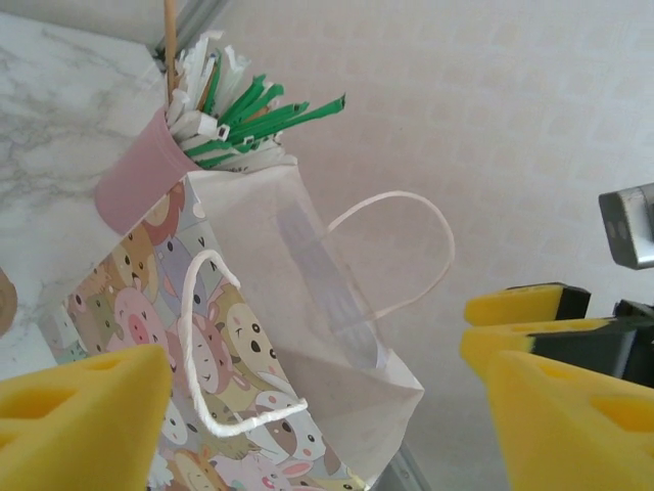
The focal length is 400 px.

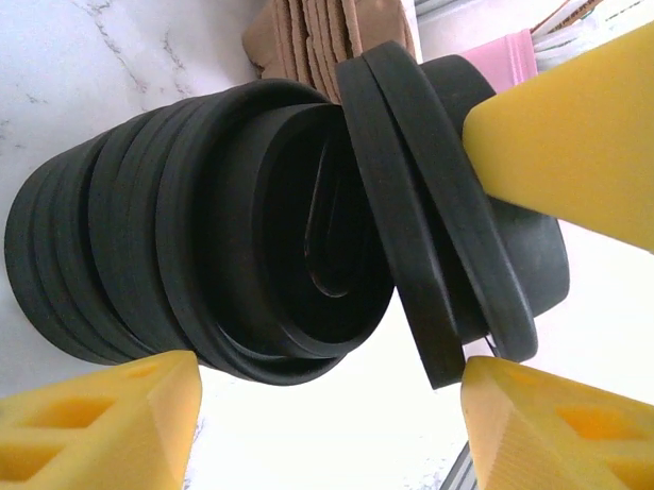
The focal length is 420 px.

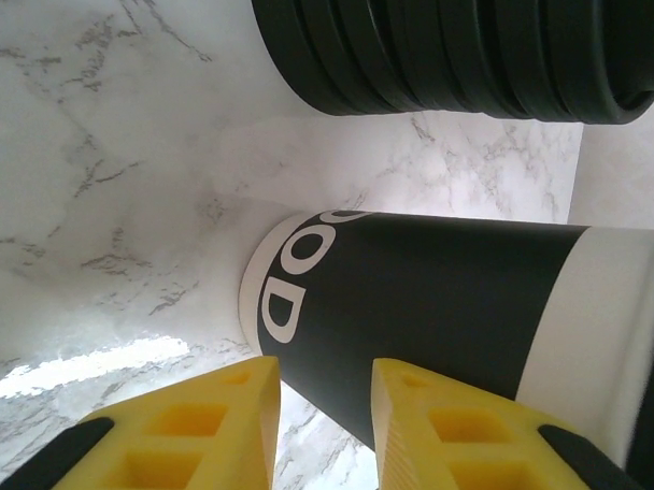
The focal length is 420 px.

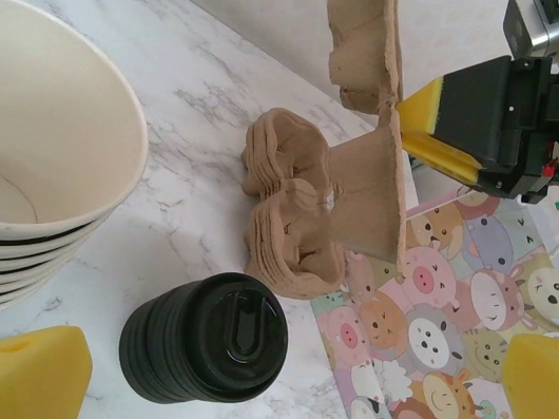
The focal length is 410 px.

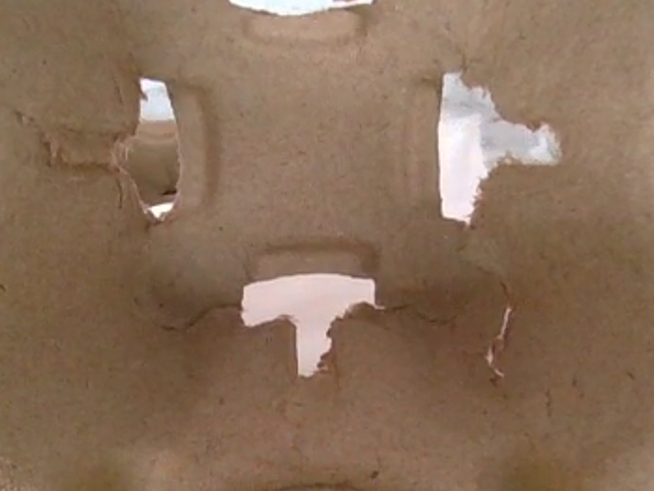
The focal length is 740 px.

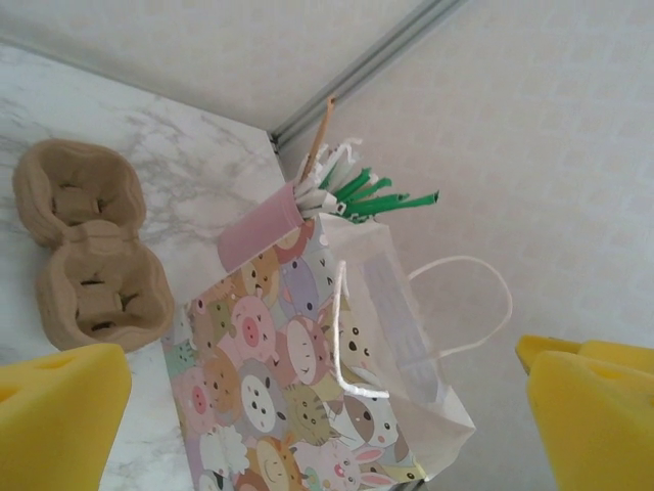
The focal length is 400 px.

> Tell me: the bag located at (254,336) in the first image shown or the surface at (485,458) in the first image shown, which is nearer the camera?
the bag located at (254,336) in the first image shown
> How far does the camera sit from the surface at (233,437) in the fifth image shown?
9.1 centimeters
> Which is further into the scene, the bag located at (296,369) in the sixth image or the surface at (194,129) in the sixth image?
the surface at (194,129) in the sixth image
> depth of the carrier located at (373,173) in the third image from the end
24.3 centimeters
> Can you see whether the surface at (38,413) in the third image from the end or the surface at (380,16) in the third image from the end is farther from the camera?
the surface at (380,16) in the third image from the end
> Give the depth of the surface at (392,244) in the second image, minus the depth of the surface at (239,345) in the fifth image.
-2.4 centimeters
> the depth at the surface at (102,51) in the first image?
59.5 centimeters
